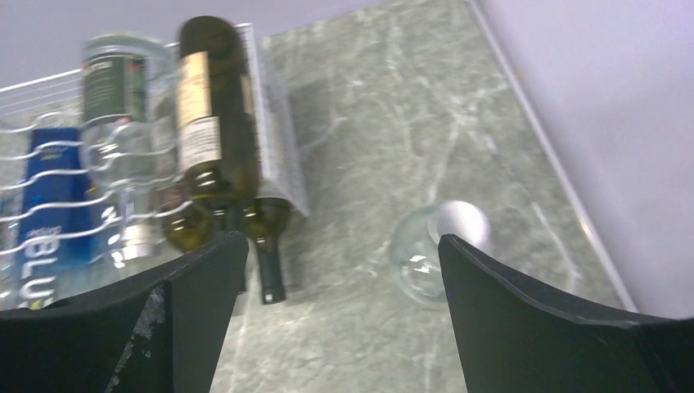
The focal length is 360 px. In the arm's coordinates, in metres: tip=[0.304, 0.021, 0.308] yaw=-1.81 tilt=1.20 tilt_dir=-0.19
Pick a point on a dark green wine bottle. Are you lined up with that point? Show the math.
Dark green wine bottle: at (266, 227)
Going straight down, the gripper lands at: (380, 290)
Gap right in the picture ≈ -0.130 m
Gap up in the picture ≈ 0.068 m
Picture right, in the arm's axes = (cos(yaw), sin(yaw)) = (cos(-1.81), sin(-1.81)) = (-0.237, -0.972)
Picture up, in the arm's axes = (-sin(yaw), cos(yaw)) = (0.972, -0.237)
Move = gap right · picture right + gap up · picture up = -0.130 · (-0.237, -0.972) + 0.068 · (0.972, -0.237) = (0.097, 0.110) m
Goal = tip + move = (0.304, 0.021) + (0.097, 0.110) = (0.401, 0.131) m
Length of the move = √(0.097² + 0.110²) = 0.147 m
Lined up (within 0.02 m)? 0.147 ≥ 0.02, so no
